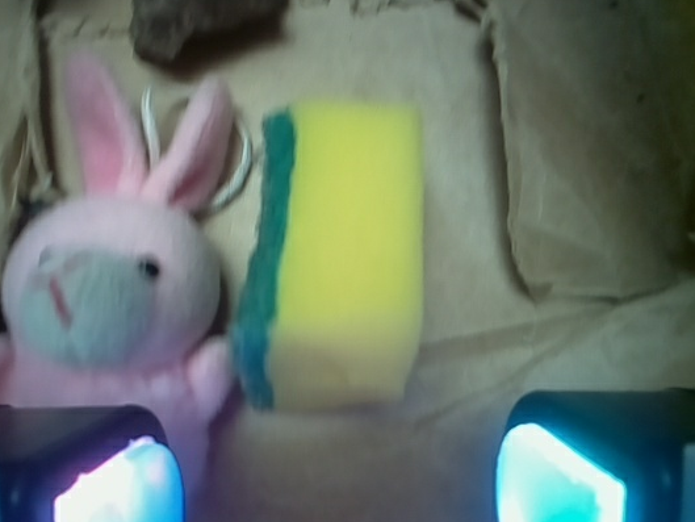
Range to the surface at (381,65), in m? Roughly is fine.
0.11 m.

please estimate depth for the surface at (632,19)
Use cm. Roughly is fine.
12 cm.

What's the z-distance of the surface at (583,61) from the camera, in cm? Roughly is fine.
11 cm.

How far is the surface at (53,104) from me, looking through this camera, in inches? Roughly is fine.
4 in.

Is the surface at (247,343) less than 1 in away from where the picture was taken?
No.

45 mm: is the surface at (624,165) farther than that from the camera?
Yes.

